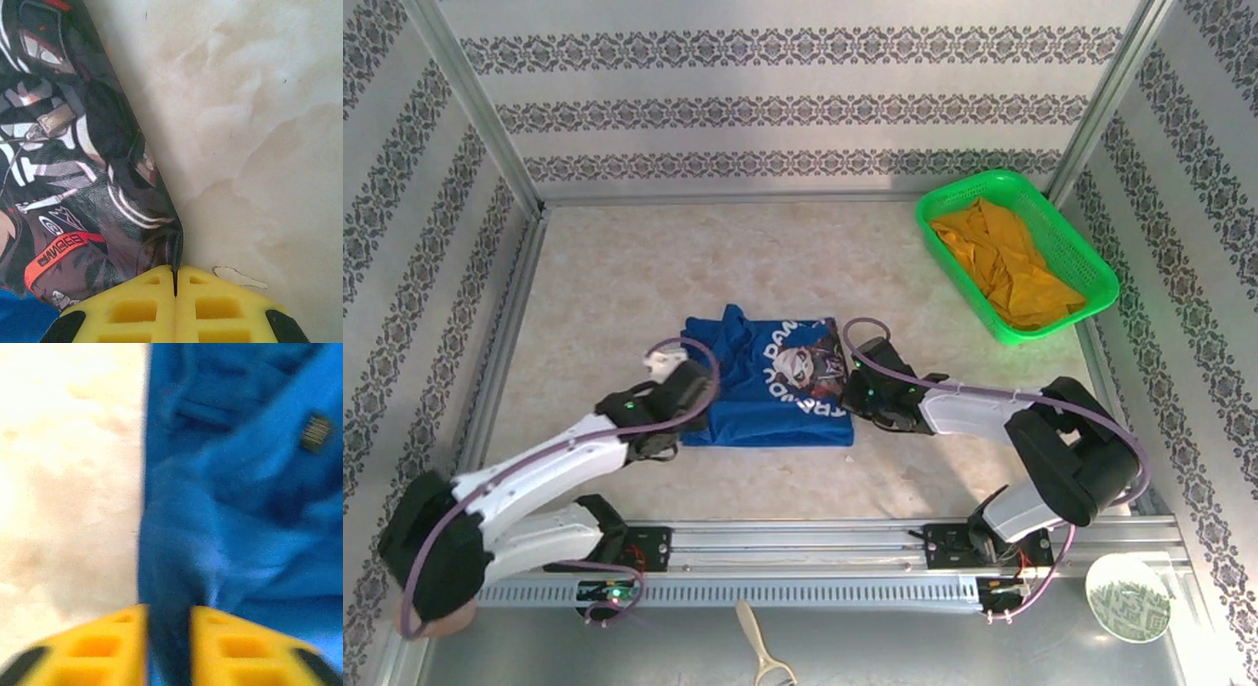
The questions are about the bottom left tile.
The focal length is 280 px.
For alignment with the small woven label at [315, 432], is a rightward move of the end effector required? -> Yes
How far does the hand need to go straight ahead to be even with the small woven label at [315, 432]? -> 9.9 centimetres
